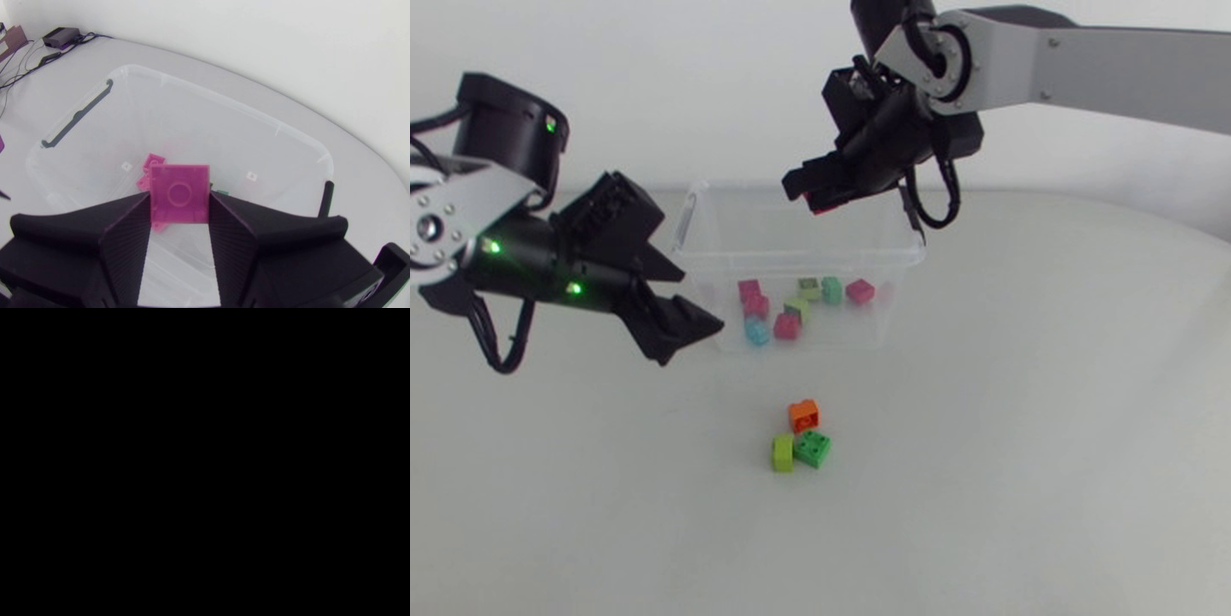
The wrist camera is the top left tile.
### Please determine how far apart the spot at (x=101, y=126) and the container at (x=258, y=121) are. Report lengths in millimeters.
201 millimeters

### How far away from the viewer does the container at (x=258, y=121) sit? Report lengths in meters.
0.194 meters

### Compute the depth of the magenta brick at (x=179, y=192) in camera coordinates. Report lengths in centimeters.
9.8 centimeters

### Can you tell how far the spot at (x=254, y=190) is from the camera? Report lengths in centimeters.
27.8 centimeters

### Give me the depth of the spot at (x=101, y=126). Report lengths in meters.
0.238 meters

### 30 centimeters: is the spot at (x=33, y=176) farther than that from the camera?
No

